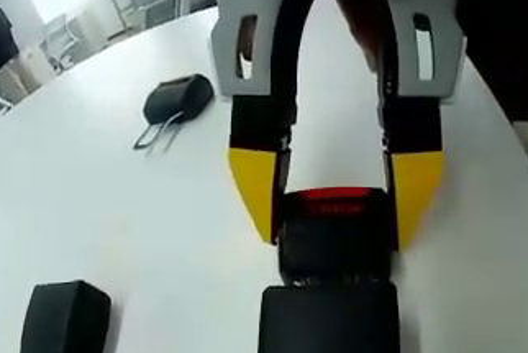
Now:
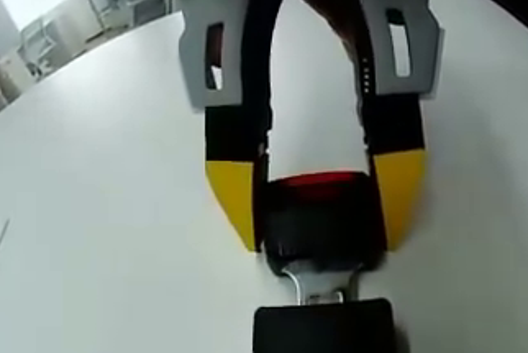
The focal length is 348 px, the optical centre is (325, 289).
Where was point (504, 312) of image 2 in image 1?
[211, 281]
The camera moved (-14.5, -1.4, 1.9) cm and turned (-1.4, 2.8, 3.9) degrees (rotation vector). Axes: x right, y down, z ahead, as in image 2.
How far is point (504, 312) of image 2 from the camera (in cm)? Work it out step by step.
In image 1: (211, 281)
Lens distortion: too large to triangulate
Depth ≈ 14.3 cm
